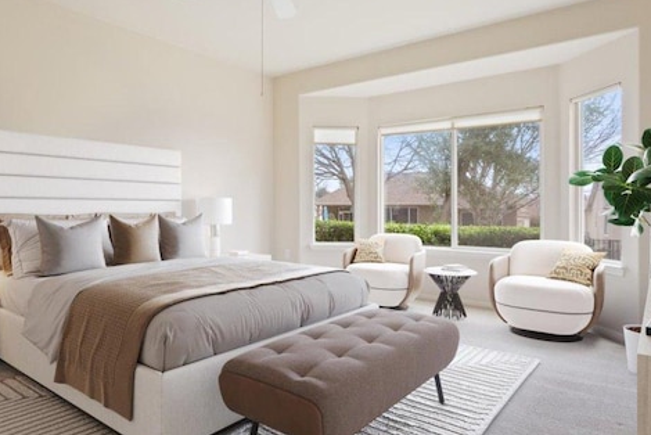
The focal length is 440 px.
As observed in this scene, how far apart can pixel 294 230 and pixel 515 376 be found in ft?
11.5

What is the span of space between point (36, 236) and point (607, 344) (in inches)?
183

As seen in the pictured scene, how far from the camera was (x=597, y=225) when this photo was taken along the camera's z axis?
472cm

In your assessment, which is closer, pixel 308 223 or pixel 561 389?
pixel 561 389

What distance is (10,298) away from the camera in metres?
2.86

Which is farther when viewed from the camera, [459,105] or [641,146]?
[459,105]

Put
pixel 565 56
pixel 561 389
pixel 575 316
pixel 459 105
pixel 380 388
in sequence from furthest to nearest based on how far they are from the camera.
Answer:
1. pixel 459 105
2. pixel 565 56
3. pixel 575 316
4. pixel 561 389
5. pixel 380 388

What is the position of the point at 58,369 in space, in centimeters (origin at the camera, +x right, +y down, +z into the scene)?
(-147, 83, 231)

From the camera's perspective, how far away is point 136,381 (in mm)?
1938

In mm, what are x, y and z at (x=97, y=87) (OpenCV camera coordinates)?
(-2217, -1259, 4078)

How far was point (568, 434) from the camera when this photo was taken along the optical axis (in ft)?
7.82

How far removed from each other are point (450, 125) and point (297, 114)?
6.52 feet

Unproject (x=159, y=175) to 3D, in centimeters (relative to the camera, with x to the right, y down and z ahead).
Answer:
(-177, -45, 454)

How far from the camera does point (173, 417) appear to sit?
190 cm

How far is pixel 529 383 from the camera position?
305 centimetres

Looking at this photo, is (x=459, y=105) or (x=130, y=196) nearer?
(x=130, y=196)

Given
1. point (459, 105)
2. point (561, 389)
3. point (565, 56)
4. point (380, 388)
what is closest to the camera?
point (380, 388)

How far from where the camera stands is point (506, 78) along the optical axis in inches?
209

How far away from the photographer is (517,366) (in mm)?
3325

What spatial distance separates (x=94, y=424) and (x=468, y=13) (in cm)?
442

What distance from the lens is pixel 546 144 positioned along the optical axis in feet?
16.9

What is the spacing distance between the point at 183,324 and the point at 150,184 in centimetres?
284

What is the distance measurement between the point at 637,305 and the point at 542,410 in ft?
6.45
